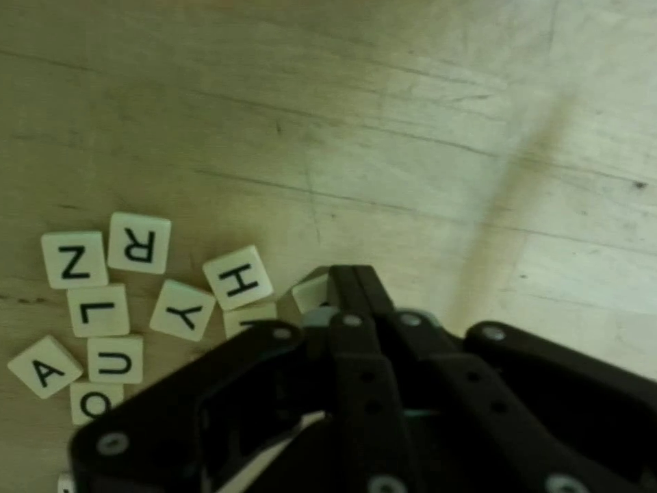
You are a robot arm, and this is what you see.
- how wide would u say the white tile at (235, 271) is
I need it in cm.
- Roughly 1.9 centimetres
- For this image, determine the depth of the white tile at (235, 271). I need it in cm.
- Roughly 16.6 centimetres
